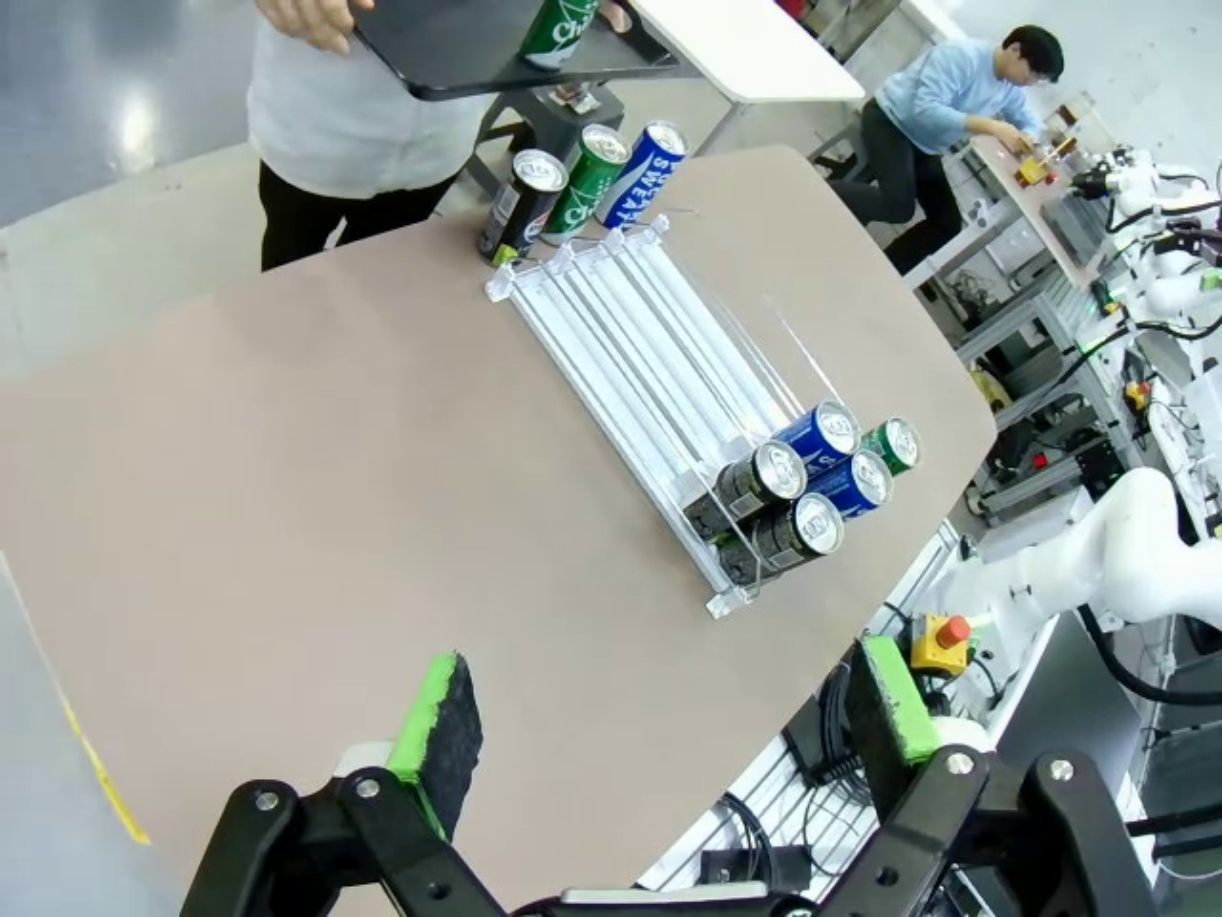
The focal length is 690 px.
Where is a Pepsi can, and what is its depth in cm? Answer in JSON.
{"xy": [854, 486], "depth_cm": 56.6}
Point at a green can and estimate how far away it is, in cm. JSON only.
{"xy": [604, 151], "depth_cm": 60.0}
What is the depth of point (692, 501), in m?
0.65
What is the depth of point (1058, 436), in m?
2.43
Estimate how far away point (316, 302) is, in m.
0.55
